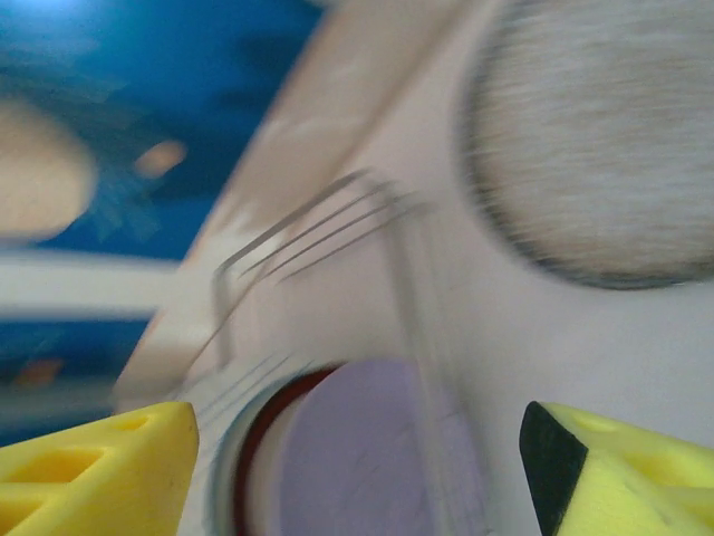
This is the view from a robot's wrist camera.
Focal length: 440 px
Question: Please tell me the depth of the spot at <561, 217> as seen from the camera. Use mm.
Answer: The camera is 333 mm from the spot at <561, 217>.

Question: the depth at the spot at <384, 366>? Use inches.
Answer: Somewhere near 14.0 in.

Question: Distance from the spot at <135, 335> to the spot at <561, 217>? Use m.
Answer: 0.687 m

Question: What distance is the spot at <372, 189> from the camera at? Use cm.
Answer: I'd say 52.4 cm.

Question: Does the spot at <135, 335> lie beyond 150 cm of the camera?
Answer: No.

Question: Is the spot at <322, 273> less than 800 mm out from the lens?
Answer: Yes.

